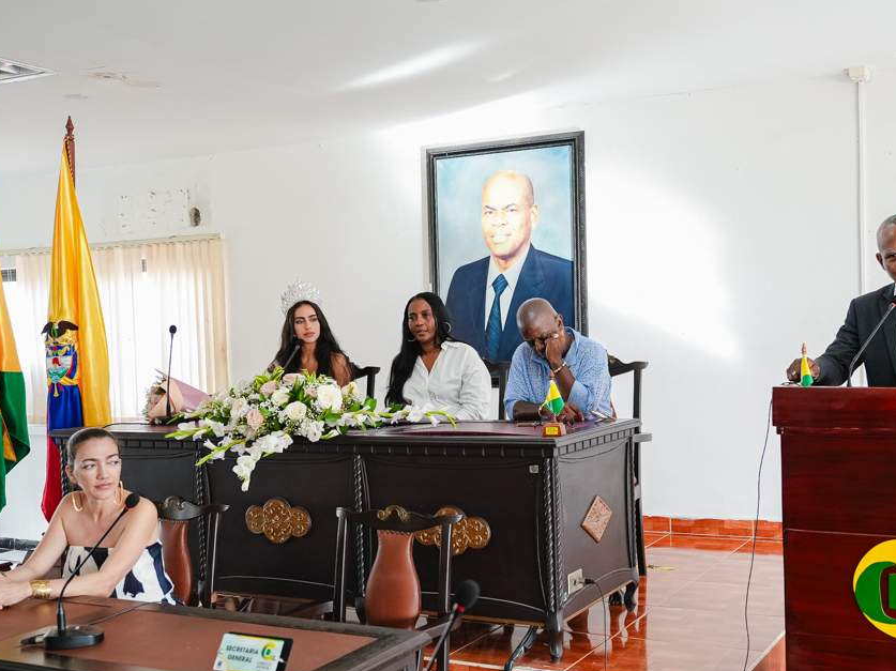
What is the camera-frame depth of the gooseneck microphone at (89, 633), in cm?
243.9
